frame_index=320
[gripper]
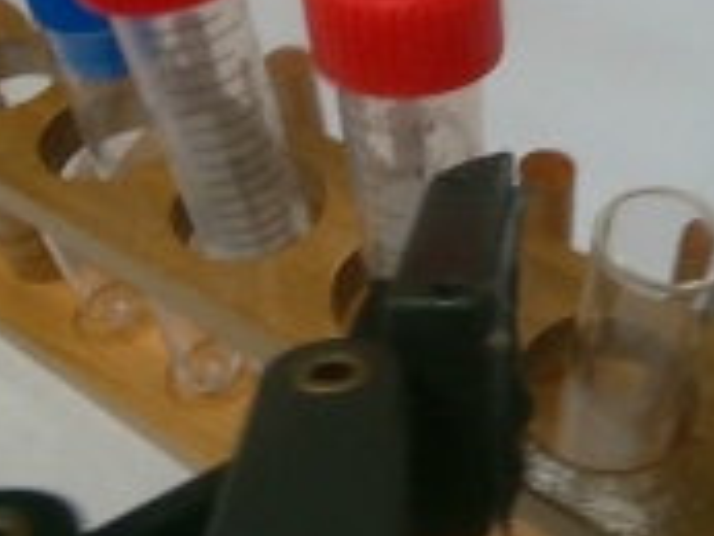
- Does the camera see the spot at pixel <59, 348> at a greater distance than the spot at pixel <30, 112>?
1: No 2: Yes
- 2
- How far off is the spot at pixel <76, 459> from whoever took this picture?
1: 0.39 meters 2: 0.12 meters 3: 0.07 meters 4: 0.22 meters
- 4
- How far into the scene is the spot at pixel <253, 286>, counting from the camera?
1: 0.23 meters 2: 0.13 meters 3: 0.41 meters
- 2
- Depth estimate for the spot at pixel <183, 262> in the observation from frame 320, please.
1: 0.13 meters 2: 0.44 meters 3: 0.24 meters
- 1
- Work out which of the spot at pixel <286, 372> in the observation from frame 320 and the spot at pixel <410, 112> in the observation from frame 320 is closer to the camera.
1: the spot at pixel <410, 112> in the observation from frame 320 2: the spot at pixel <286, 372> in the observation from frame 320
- 2
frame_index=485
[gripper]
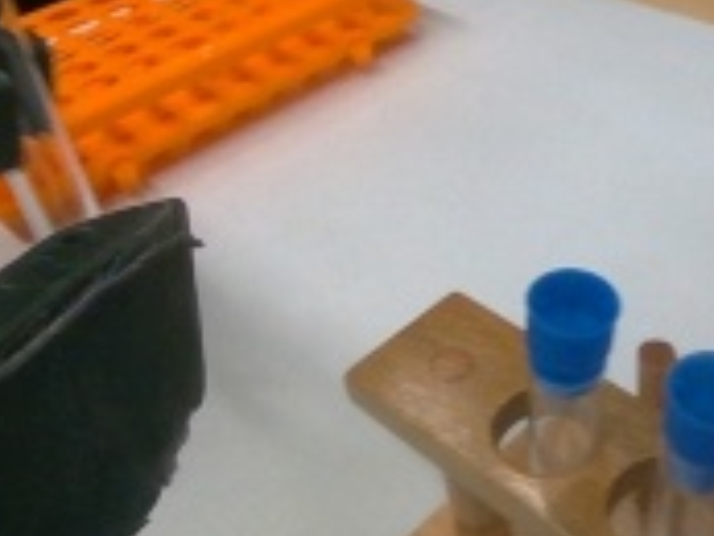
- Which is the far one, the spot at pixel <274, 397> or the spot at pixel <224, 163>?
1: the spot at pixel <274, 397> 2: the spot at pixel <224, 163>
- 2
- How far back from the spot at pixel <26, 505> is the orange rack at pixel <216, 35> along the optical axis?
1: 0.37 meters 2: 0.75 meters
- 1
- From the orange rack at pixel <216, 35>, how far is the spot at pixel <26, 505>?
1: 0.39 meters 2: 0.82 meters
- 1
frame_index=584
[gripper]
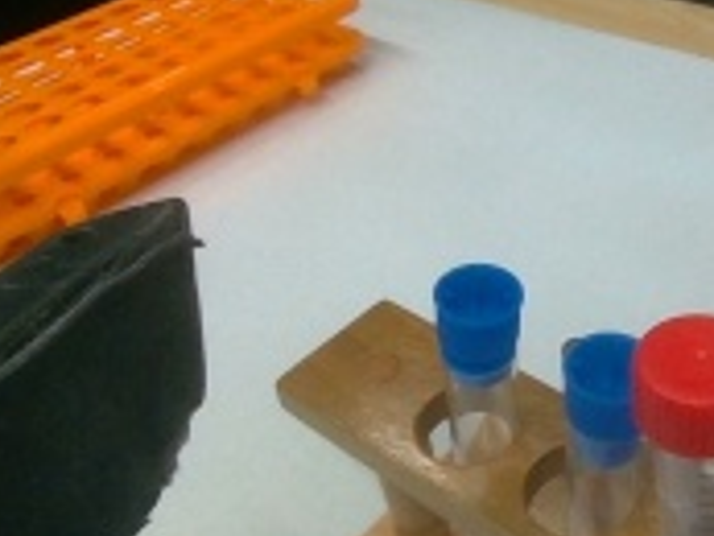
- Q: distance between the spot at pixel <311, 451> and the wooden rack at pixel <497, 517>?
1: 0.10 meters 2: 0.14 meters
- 2
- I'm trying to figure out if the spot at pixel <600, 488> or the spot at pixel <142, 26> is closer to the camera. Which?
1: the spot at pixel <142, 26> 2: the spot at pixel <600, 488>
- 2
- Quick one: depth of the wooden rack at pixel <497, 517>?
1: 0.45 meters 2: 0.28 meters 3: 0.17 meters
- 3
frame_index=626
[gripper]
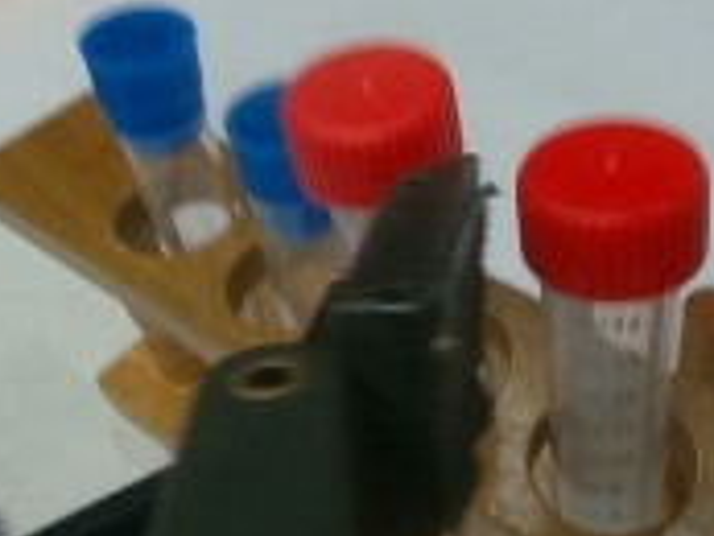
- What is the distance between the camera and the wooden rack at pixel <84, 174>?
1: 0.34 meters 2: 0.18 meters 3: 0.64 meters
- 2
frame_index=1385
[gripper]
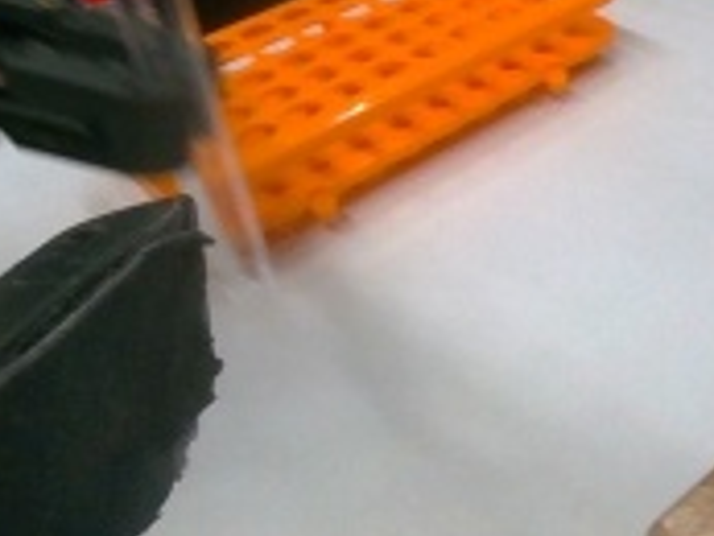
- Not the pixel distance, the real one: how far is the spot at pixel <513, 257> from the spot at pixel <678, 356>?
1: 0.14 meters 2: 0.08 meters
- 2
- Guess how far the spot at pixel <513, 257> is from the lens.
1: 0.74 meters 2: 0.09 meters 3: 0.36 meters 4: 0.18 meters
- 3
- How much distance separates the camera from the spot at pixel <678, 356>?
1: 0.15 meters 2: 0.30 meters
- 2
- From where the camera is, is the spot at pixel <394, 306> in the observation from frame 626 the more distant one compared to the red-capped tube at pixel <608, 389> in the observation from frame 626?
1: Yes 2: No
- 2
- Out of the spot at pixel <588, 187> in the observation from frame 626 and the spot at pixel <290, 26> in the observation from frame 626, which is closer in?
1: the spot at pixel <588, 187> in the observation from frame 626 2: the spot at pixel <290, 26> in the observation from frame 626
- 1
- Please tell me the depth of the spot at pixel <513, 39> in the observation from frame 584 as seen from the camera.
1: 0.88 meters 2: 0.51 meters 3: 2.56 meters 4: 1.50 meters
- 2
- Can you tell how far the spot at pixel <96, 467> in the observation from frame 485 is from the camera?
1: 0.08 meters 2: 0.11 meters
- 1
